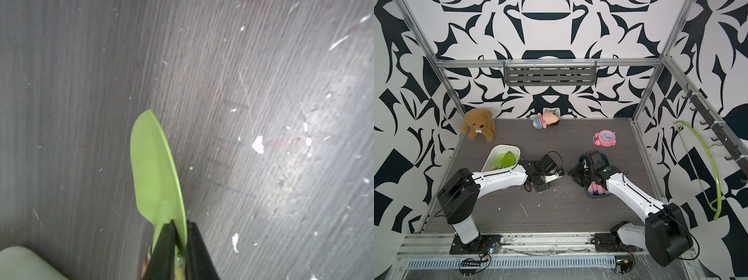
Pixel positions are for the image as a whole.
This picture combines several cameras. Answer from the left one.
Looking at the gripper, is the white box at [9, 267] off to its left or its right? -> Left
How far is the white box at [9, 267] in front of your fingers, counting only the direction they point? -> 39 millimeters
